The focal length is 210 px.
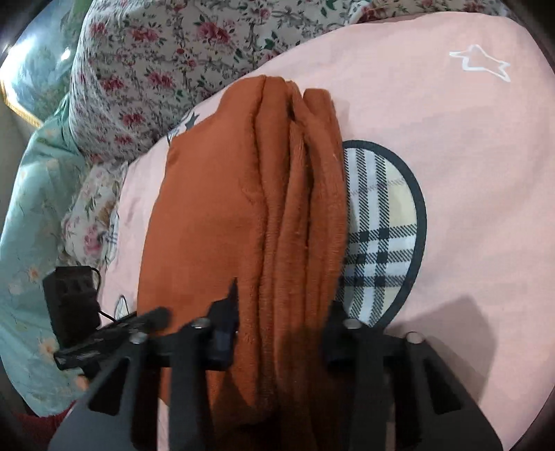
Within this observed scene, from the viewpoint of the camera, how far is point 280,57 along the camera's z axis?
8.01 inches

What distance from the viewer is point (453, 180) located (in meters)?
0.08

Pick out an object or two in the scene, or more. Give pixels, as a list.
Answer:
- garment [215, 215]

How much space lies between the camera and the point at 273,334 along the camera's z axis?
8.5 centimetres

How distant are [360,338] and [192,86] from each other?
39.3 cm

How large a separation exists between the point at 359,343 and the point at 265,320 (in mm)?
42

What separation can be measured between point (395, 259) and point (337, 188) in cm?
4.6

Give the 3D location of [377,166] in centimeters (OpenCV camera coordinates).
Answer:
(5.8, -3.5, 10.7)

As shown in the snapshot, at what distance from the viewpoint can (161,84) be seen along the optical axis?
0.27 metres

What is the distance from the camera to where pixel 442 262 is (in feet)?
0.24

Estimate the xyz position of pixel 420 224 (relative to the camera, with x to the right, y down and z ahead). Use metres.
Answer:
(0.070, -0.002, 0.085)

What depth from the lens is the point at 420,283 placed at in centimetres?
7.9

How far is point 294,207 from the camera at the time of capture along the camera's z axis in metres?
0.10

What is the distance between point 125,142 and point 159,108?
22.1 cm

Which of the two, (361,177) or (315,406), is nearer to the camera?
(315,406)

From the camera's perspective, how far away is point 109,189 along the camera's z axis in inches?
20.14

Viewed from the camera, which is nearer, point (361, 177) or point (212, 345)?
point (212, 345)

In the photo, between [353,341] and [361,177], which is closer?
[353,341]
